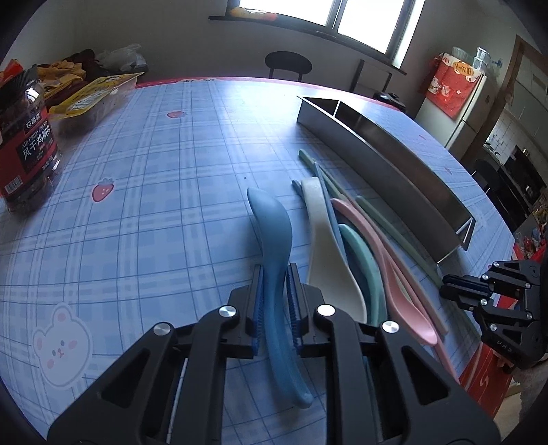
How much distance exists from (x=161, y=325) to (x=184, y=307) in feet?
0.150

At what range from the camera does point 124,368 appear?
0.041 m

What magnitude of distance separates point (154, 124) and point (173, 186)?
0.437 ft

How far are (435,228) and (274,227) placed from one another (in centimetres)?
16.1

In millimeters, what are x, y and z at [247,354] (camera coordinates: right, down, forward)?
(-9, 47, 63)

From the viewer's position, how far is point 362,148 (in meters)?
0.210

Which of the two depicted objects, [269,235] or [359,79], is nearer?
[269,235]

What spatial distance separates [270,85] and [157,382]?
19.96 inches

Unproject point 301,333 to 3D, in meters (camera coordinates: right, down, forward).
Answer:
(0.010, 0.042, 0.070)

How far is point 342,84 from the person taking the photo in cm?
122.2

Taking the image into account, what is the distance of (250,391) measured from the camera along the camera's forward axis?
0.085 meters

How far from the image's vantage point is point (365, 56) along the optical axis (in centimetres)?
106.3

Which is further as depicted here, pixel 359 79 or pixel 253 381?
pixel 359 79

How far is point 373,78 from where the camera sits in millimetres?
1227

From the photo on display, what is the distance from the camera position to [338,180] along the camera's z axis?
215 millimetres

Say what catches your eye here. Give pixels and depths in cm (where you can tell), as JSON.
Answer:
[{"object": "blue spoon", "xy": [272, 236], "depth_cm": 12.2}, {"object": "table", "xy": [154, 205], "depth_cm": 14.8}, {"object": "steel tray", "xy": [394, 164]}, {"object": "tabletop", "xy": [154, 171], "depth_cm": 17.1}, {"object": "jar", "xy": [24, 137]}]

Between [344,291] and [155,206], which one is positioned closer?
[344,291]

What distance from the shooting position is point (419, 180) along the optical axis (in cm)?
23.6
